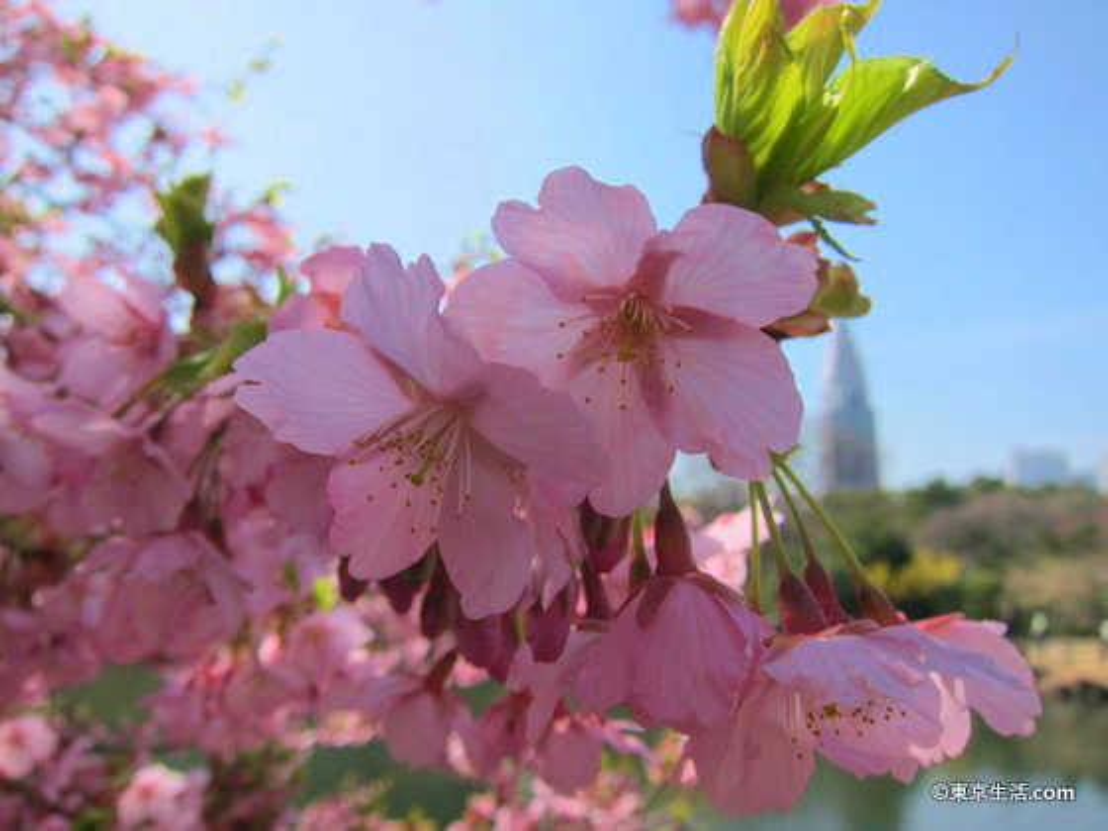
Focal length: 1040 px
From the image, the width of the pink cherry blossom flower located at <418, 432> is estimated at 1in.
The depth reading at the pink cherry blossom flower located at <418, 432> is 4in.
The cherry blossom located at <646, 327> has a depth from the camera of 4in.
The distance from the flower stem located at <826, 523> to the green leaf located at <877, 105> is 2in.
